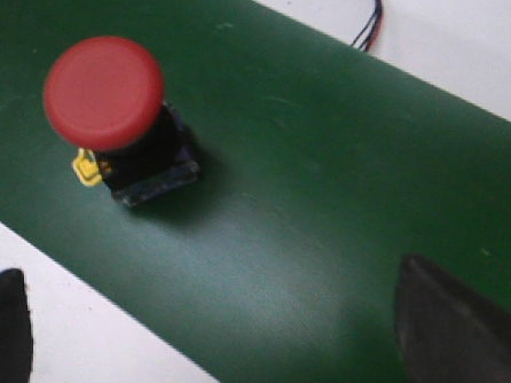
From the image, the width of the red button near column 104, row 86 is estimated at 3.8 centimeters.
